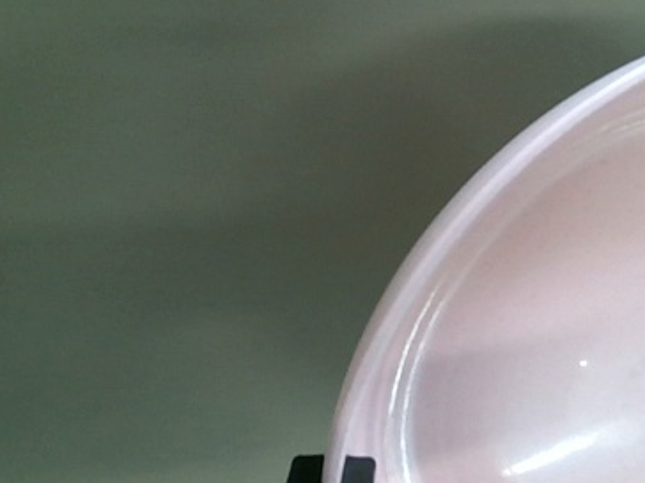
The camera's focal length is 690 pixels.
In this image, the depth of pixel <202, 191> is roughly twenty-seven centimetres.
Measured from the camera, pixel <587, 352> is seventeen centimetres away.
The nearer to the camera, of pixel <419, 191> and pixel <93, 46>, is pixel <93, 46>.
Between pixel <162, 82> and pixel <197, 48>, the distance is two centimetres.
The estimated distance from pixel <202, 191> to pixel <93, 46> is six centimetres.
